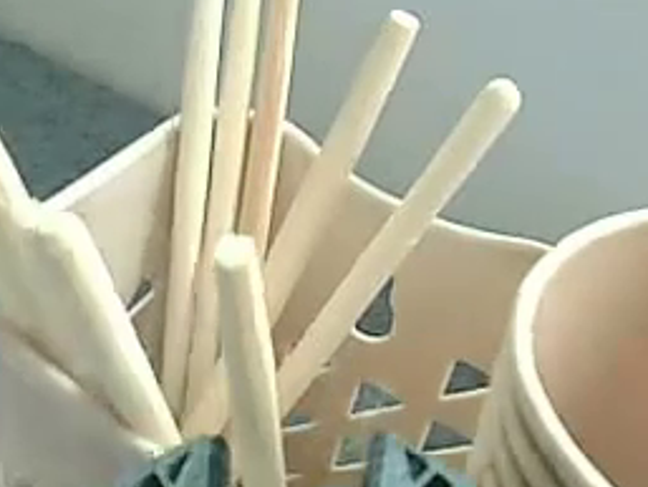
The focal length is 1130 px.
- What depth does the camera see the spot at (399, 190) at? A rough figure will do. Tell me briefly.
- Close to 18 inches.
- Please identify which of the spot at (56, 39) and the basket seen at (36, 483) is nearest the camera. Answer in a sentence.
- The basket seen at (36, 483) is in front.
- Check if the spot at (581, 66) is closer to camera than the standing chopsticks seen at (228, 152).
- no
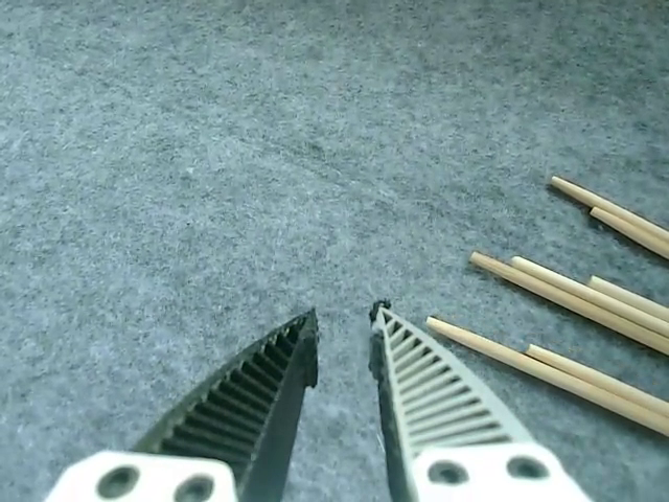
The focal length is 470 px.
- What depth does the camera see the loose chopsticks seen at (564, 303) at? A rough figure will do. Tell me briefly.
- Close to 7 inches.
- Please identify which of the spot at (443, 466) and the spot at (613, 251) is nearest the camera. Answer in a sentence.
- The spot at (443, 466) is in front.
- Check if the spot at (267, 423) is closer to camera than the spot at (507, 157).
- yes
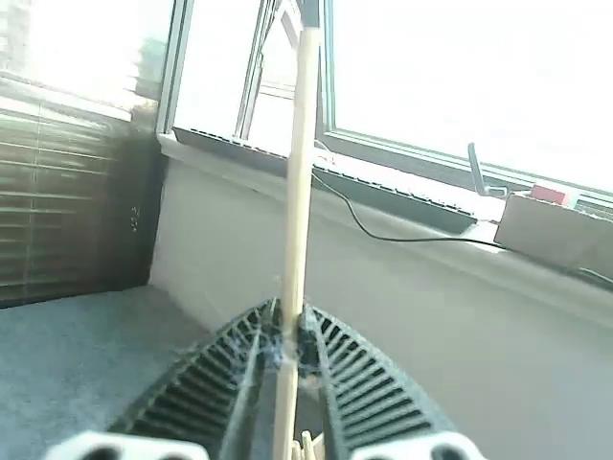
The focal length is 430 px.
- What depth does the camera see the spot at (130, 18) at? A rough figure will do. Tell me briefly.
- Close to 23 inches.
- Please identify which of the spot at (572, 264) and the spot at (386, 393) is nearest the camera. Answer in a sentence.
- The spot at (386, 393) is in front.
- Check if the spot at (434, 121) is closer to camera than the spot at (130, 435).
- no
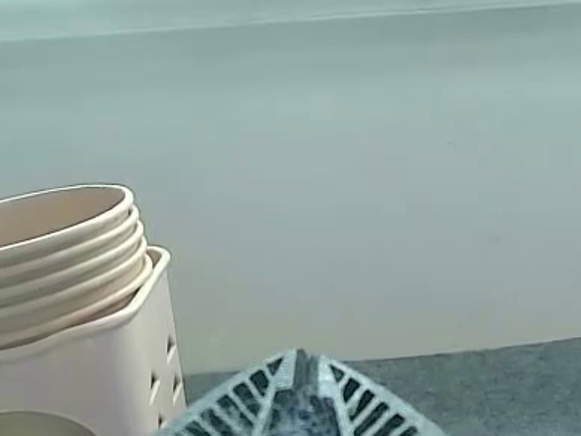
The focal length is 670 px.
- What depth does the camera see the pale wall seen at (484, 179) at? A rough figure will do. Tell me briefly.
- Close to 18 inches.
- Check if the spot at (329, 203) is closer to camera than the spot at (109, 387).
- no
